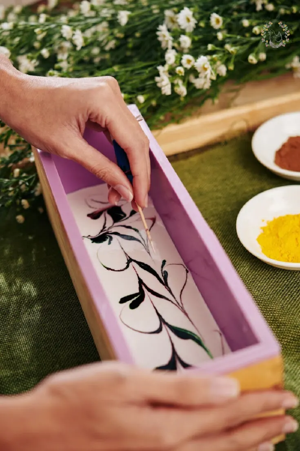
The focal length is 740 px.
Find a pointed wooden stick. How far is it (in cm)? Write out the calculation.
Position in the image: (146, 227)
Edge pixels: (137, 204), (154, 253)
Apparent size = √((154 - 137)² + (253 - 204)²) = 52 px
Real size ≈ 4.0 cm
Depth = focal length × real size / apparent size = 740 × 4.0 / 52 = 56.9 cm
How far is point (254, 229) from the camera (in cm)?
60.1
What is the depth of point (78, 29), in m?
0.727
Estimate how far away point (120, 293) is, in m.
0.543
